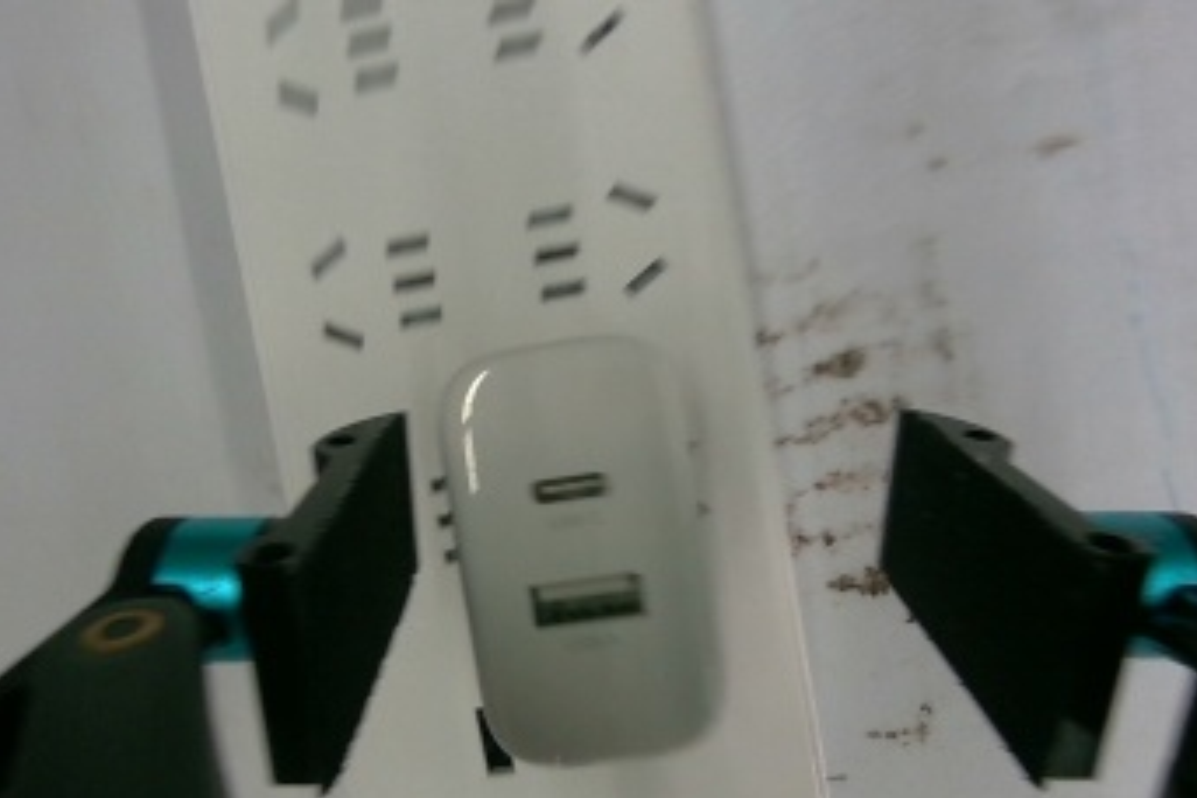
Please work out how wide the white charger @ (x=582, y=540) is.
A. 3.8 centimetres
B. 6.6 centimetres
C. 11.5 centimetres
A. 3.8 centimetres
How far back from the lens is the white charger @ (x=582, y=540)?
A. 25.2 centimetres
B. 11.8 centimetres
B. 11.8 centimetres
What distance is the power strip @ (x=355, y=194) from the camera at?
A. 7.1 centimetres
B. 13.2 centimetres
B. 13.2 centimetres
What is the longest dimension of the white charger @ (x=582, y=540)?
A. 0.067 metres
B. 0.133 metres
A. 0.067 metres
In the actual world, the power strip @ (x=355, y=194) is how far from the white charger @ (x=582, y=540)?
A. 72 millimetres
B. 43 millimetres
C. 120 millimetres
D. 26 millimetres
A. 72 millimetres
